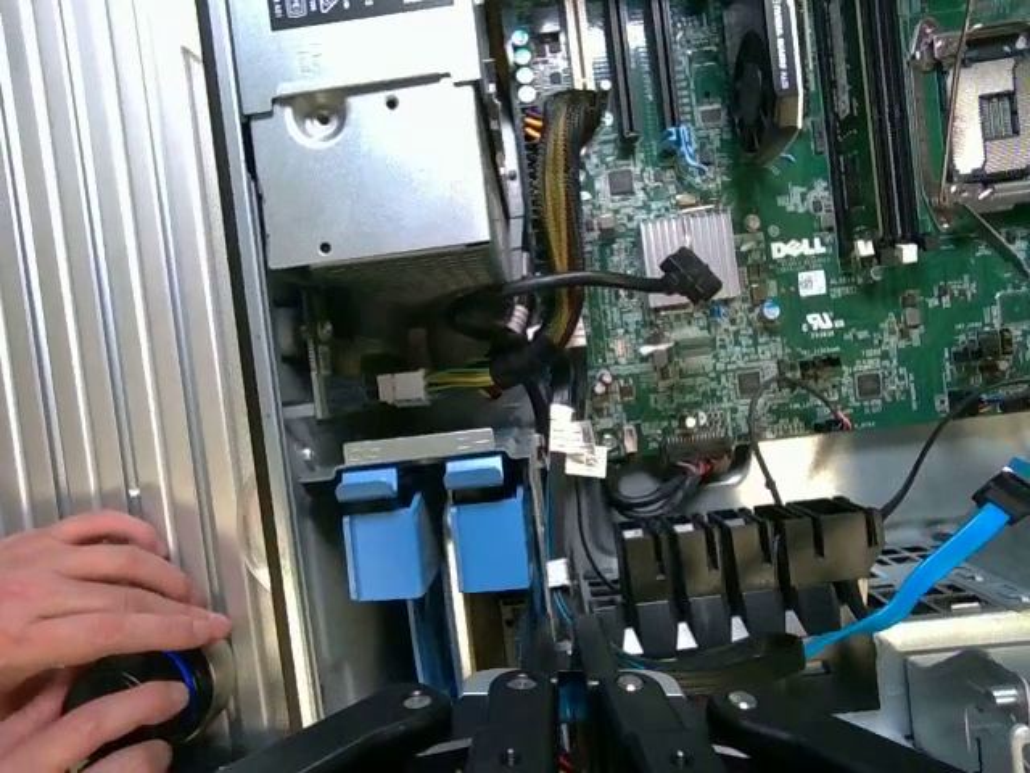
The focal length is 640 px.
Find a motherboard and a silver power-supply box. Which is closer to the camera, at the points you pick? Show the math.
Motherboard: pixel (874, 289), depth ≈ 31.4 cm
Silver power-supply box: pixel (374, 111), depth ≈ 17.4 cm
Depths: 17.4 < 31.4
Closer: silver power-supply box
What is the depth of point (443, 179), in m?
0.173
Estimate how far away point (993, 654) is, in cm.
23.7
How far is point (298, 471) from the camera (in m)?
0.188
